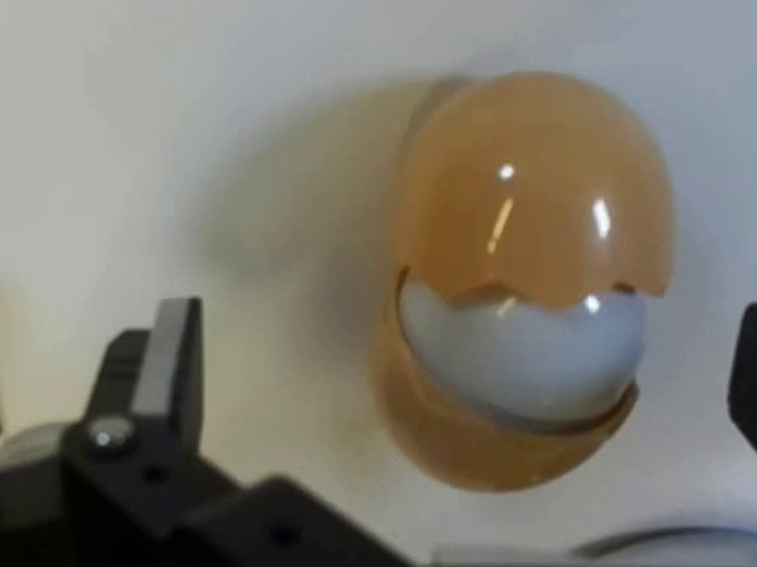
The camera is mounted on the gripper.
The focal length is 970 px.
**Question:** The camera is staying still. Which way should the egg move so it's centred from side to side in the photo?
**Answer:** left

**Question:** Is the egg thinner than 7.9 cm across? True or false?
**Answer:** true

